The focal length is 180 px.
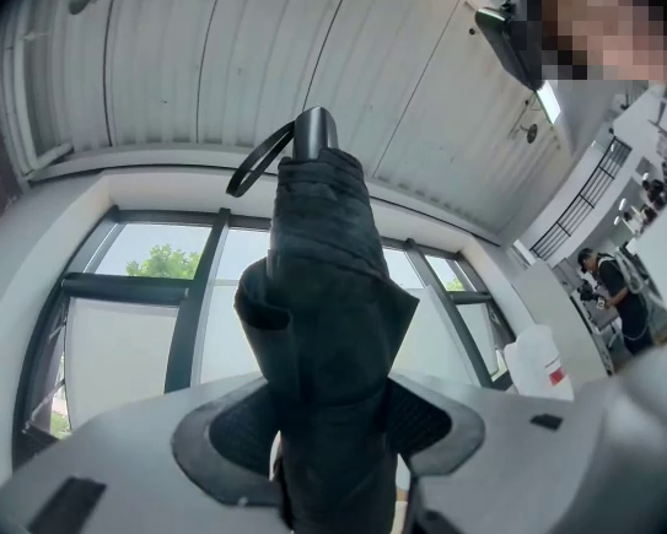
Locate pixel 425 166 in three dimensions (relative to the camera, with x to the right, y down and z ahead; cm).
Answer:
(83.0, -91.5, 147.5)

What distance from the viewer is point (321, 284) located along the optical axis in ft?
0.22

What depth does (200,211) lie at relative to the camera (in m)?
1.11

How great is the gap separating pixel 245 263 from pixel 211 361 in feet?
1.95

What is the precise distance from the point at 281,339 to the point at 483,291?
2277mm

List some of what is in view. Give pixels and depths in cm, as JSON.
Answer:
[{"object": "umbrella", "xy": [321, 329], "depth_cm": 6.6}]

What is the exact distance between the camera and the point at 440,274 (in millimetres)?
1753

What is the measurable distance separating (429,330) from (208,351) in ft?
4.21

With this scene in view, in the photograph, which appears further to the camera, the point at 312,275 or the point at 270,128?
the point at 270,128

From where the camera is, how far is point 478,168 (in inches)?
60.45

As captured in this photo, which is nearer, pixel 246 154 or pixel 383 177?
pixel 246 154

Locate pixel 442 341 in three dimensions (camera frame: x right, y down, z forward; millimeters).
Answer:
(753, 507, 1110)

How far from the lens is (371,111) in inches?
43.03

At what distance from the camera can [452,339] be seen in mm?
1154

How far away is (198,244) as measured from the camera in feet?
3.33

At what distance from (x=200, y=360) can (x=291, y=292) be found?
32.80 inches

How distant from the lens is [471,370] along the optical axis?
3.281ft

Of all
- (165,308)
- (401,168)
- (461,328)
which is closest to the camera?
(165,308)
